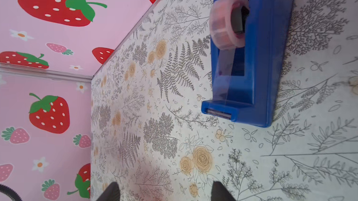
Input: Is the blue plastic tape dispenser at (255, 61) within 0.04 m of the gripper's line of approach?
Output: No
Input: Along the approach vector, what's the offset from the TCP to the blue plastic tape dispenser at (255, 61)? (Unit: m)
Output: Roughly 0.089 m ahead of the tips.
